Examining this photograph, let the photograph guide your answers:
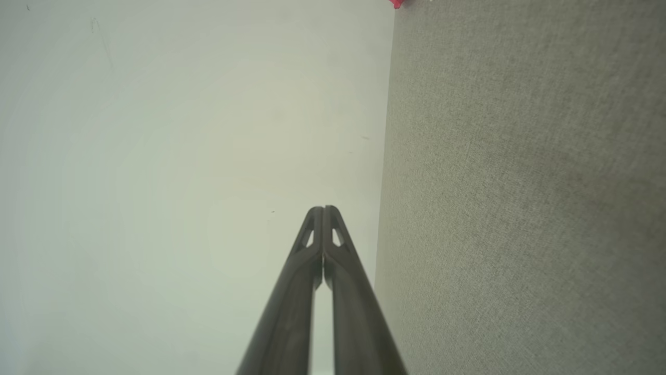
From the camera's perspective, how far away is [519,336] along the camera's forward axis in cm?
15.8

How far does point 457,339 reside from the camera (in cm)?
22.7

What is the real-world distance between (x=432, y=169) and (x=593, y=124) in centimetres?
15.3

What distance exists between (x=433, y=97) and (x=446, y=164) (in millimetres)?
72

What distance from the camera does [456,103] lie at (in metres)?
0.21

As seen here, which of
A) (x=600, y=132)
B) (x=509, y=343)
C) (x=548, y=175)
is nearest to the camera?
(x=600, y=132)

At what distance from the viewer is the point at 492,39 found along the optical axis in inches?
6.53

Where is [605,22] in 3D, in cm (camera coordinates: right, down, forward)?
(11.5, -7.9, 10.0)

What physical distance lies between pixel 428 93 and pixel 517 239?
0.18 m

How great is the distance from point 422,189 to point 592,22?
194mm

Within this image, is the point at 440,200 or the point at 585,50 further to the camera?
the point at 440,200

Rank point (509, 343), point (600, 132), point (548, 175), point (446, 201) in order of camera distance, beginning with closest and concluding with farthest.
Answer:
1. point (600, 132)
2. point (548, 175)
3. point (509, 343)
4. point (446, 201)

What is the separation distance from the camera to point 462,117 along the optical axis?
20.5cm

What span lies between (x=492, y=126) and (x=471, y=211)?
0.06 m

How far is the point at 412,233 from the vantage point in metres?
0.32

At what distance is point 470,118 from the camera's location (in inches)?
7.65

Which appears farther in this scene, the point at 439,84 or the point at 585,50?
the point at 439,84

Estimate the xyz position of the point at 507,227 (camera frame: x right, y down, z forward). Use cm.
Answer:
(11.2, 1.2, 16.4)

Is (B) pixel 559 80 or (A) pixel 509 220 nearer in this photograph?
(B) pixel 559 80

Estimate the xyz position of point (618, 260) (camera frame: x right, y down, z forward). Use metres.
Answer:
(0.121, 0.022, 0.103)

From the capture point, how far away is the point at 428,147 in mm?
268

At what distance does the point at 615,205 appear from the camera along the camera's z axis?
0.10 metres

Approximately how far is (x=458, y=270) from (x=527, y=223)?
8.6 centimetres
